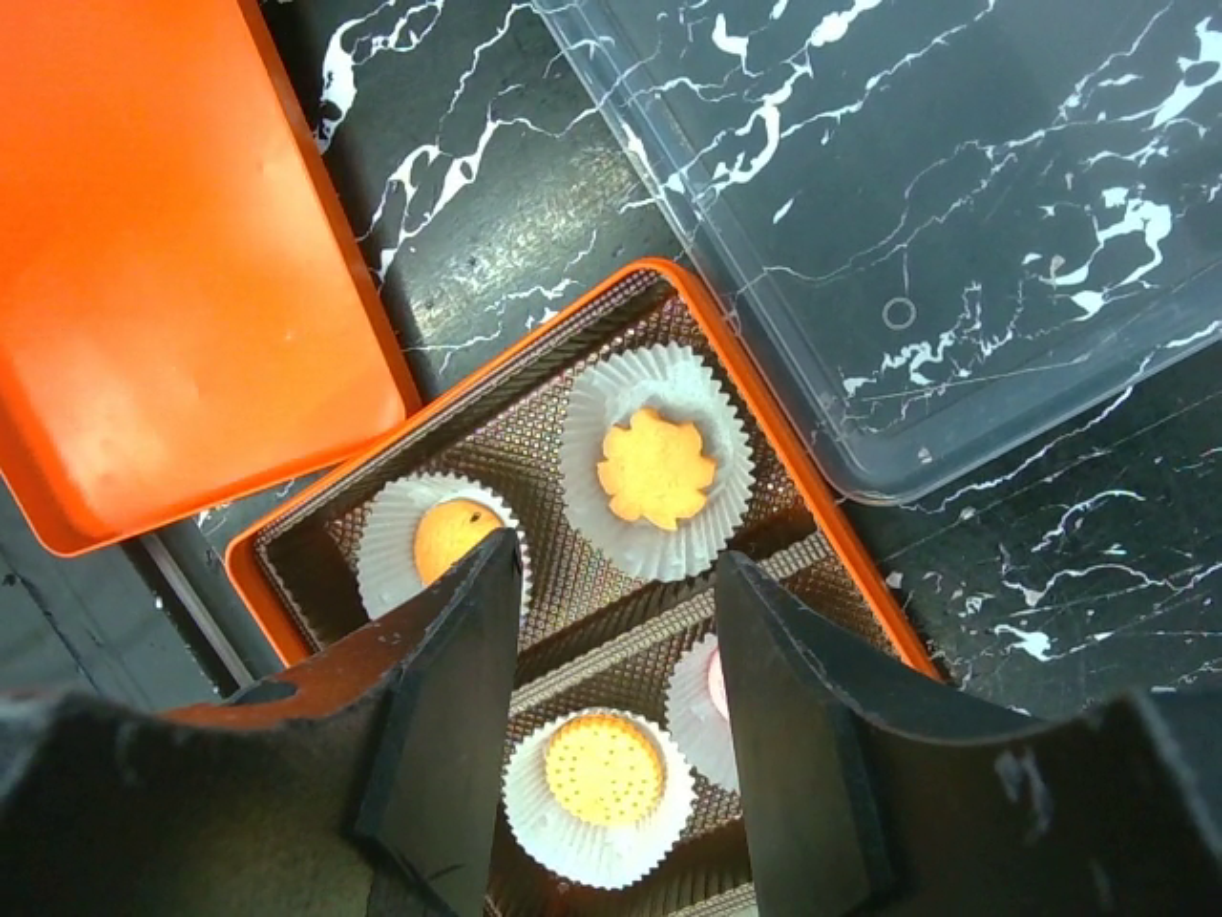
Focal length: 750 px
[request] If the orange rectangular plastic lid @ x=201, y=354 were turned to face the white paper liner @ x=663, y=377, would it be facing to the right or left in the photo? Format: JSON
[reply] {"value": "right"}
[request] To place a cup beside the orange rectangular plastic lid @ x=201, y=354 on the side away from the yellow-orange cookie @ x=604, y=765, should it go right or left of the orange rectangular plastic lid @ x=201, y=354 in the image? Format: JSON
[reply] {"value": "left"}
